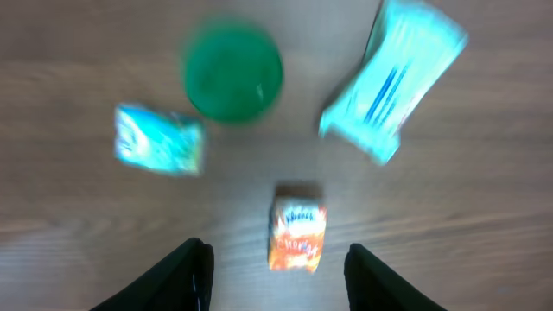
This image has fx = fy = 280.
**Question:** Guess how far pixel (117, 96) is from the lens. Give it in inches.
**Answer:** Roughly 10.3 in.

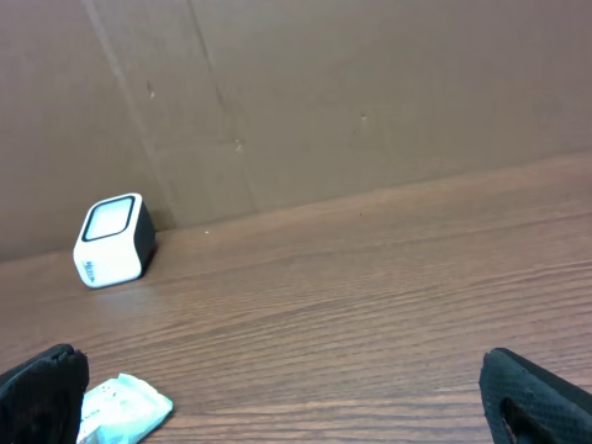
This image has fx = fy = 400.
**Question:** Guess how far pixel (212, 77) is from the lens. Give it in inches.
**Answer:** Roughly 22.4 in.

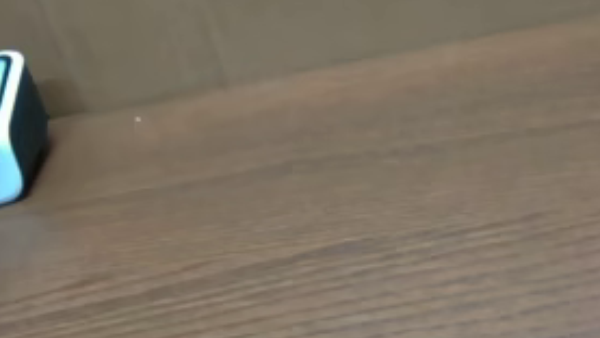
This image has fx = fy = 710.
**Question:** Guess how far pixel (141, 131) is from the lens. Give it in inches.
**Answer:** Roughly 24.3 in.

